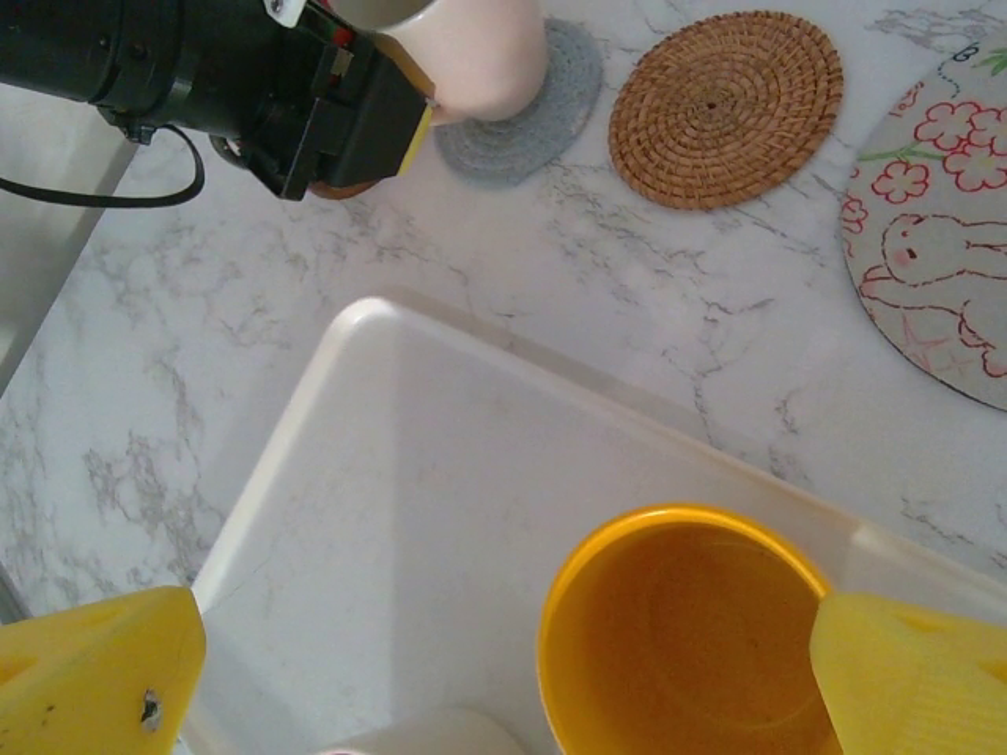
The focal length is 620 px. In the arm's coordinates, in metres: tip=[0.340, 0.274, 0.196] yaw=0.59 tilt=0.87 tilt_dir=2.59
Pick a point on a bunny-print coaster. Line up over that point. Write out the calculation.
Bunny-print coaster: at (924, 203)
Where the gripper would land: (705, 609)
Error right in the picture ≈ 0.102 m
Error up in the picture ≈ 0.153 m
Picture right, in the arm's axes = (cos(yaw), sin(yaw)) = (cos(0.59), sin(0.59)) = (0.831, 0.556)
Picture up, in the arm's axes = (-sin(yaw), cos(yaw)) = (-0.556, 0.831)
Move = error right × picture right + error up × picture up = 0.102 × (0.831, 0.556) + 0.153 × (-0.556, 0.831) = (0.000, 0.184) m
Goal = tip + move = (0.340, 0.274) + (0.000, 0.184) = (0.340, 0.458) m
Length of the move = √(0.000² + 0.184²) = 0.184 m
Lined up to begin with (within 0.02 m)? 0.184 ≥ 0.02, so no
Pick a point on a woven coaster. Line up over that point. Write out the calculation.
Woven coaster: at (729, 106)
Where the gripper would land: (705, 609)
Error right in the picture ≈ 0.035 m
Error up in the picture ≈ 0.227 m
Picture right, in the arm's axes = (cos(yaw), sin(yaw)) = (cos(0.59), sin(0.59)) = (0.831, 0.556)
Picture up, in the arm's axes = (-sin(yaw), cos(yaw)) = (-0.556, 0.831)
Move = error right × picture right + error up × picture up = 0.035 × (0.831, 0.556) + 0.227 × (-0.556, 0.831) = (-0.097, 0.208) m
Goal = tip + move = (0.340, 0.274) + (-0.097, 0.208) = (0.243, 0.482) m
Length of the move = √((-0.097)² + 0.208²) = 0.230 m
Lined up to begin with (within 0.02 m)? 0.230 ≥ 0.02, so no
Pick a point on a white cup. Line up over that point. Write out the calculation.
White cup: at (480, 51)
Where the gripper would land: (705, 609)
Error right in the picture ≈ -0.062 m
Error up in the picture ≈ 0.239 m
Picture right, in the arm's axes = (cos(yaw), sin(yaw)) = (cos(0.59), sin(0.59)) = (0.831, 0.556)
Picture up, in the arm's axes = (-sin(yaw), cos(yaw)) = (-0.556, 0.831)
Move = error right × picture right + error up × picture up = -0.062 × (0.831, 0.556) + 0.239 × (-0.556, 0.831) = (-0.184, 0.164) m
Goal = tip + move = (0.340, 0.274) + (-0.184, 0.164) = (0.156, 0.438) m
Length of the move = √((-0.184)² + 0.164²) = 0.246 m
Lined up to begin with (within 0.02 m)? 0.246 ≥ 0.02, so no
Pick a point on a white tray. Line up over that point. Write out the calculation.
White tray: at (431, 475)
Where the gripper would land: (705, 609)
Error right in the picture ≈ -0.132 m
Error up in the picture ≈ 0.065 m
Picture right, in the arm's axes = (cos(yaw), sin(yaw)) = (cos(0.59), sin(0.59)) = (0.831, 0.556)
Picture up, in the arm's axes = (-sin(yaw), cos(yaw)) = (-0.556, 0.831)
Move = error right × picture right + error up × picture up = -0.132 × (0.831, 0.556) + 0.065 × (-0.556, 0.831) = (-0.146, -0.019) m
Goal = tip + move = (0.340, 0.274) + (-0.146, -0.019) = (0.194, 0.255) m
Length of the move = √((-0.146)² + (-0.019)²) = 0.147 m
Lined up to begin with (within 0.02 m)? 0.147 ≥ 0.02, so no
